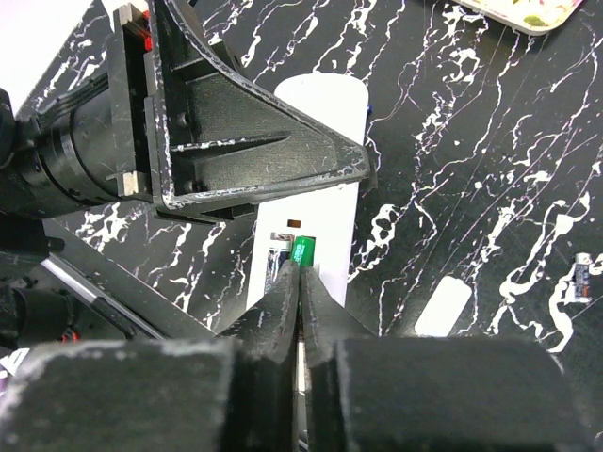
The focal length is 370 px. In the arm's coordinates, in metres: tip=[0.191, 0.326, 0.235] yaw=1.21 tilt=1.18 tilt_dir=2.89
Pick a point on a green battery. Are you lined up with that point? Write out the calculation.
Green battery: pixel (304, 245)
Spot straight below the gripper: (300, 278)
Error right in the image ≈ 0.001 m
Error up in the image ≈ 0.014 m
Image right, in the arm's axes = (cos(yaw), sin(yaw)) = (cos(1.21), sin(1.21)) = (0.353, 0.936)
Image up, in the arm's axes = (-sin(yaw), cos(yaw)) = (-0.936, 0.353)
Move = error right × image right + error up × image up = 0.001 × (0.353, 0.936) + 0.014 × (-0.936, 0.353) = (-0.013, 0.006) m
Target = tip + move = (0.191, 0.326) + (-0.013, 0.006) = (0.178, 0.332) m
Distance to move = √((-0.013)² + 0.006²) = 0.014 m
Lined up (within 0.02 m)? 0.014 < 0.02, so yes
